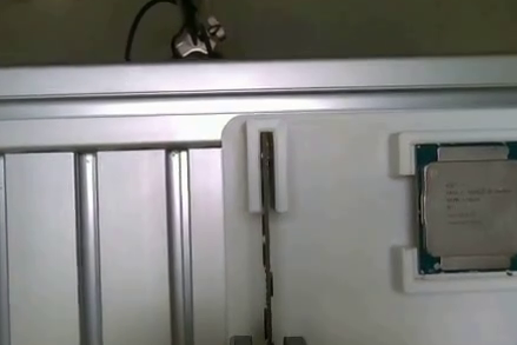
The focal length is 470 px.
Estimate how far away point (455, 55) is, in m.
0.204
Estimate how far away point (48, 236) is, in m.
0.200
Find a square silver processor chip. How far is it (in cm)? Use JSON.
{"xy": [475, 201], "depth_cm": 18.2}
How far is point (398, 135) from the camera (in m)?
0.188
